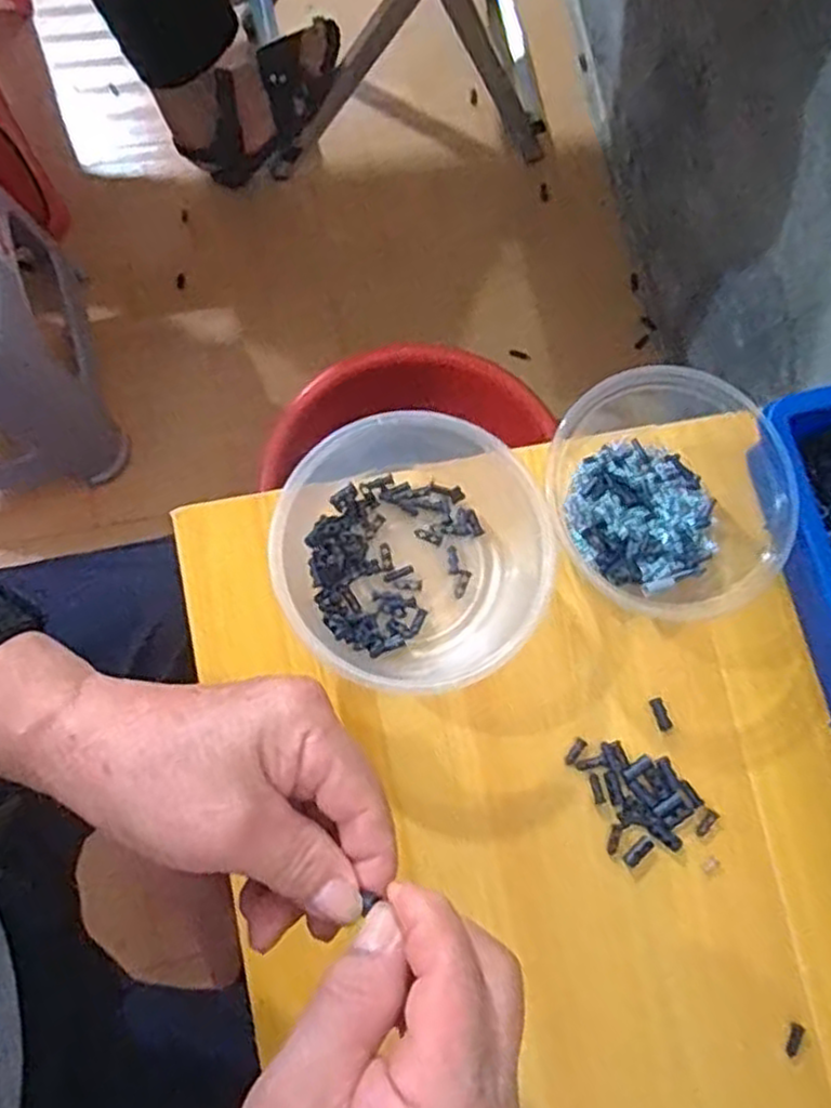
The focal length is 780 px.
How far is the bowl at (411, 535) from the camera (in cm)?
43.3
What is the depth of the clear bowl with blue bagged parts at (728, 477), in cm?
44.9
